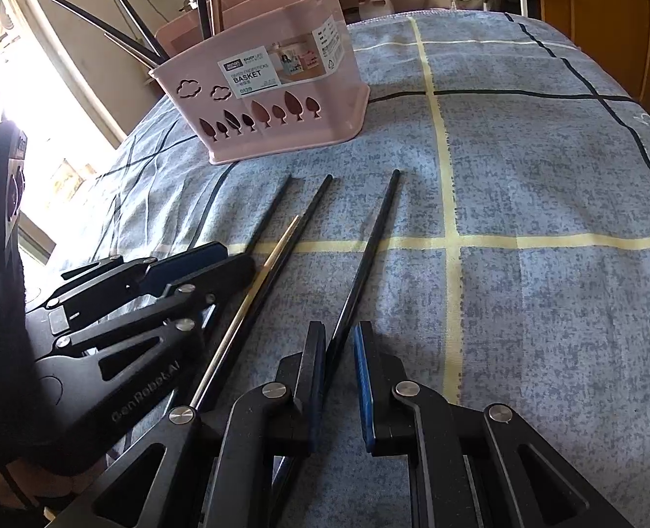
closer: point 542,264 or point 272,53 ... point 542,264
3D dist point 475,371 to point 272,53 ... 20.8 cm
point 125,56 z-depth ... 96.9 cm
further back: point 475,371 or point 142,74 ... point 142,74
